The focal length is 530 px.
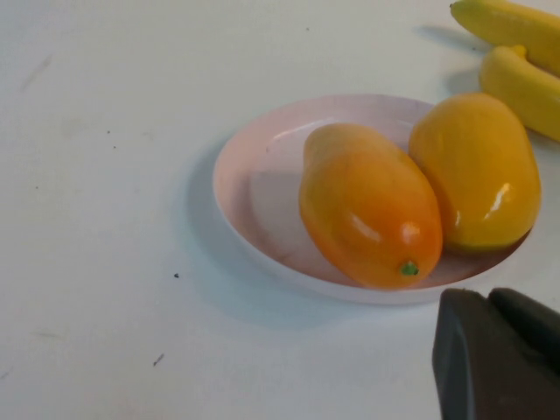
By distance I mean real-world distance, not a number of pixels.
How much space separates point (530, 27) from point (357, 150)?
0.915 ft

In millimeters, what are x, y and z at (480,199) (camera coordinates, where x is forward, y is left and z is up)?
(255, -97, 11)

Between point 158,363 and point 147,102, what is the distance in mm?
238

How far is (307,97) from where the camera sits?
42.0cm

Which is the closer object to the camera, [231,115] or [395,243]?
[395,243]

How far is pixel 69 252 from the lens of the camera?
294 mm

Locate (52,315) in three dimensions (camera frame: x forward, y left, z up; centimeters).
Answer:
(26.2, 11.0, -4.6)

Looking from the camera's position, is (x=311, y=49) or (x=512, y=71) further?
(x=311, y=49)

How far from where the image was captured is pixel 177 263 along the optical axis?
0.29m

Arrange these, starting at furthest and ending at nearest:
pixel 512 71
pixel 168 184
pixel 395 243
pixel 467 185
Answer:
pixel 512 71 > pixel 168 184 > pixel 467 185 > pixel 395 243

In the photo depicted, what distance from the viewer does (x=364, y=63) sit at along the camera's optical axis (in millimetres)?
463

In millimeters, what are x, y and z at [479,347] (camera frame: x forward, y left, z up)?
(85, -32, -20)

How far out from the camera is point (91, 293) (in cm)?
27.2

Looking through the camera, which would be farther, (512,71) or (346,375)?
(512,71)

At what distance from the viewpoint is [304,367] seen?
0.24 metres

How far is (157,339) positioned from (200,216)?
0.09 m

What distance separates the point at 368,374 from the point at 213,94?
0.874 feet

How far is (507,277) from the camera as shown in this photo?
0.915 ft

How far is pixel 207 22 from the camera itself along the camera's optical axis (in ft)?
1.74

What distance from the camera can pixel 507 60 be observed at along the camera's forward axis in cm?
39.0

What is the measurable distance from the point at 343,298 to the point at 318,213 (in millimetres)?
46

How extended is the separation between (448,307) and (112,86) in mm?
392

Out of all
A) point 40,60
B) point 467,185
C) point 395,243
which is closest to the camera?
point 395,243
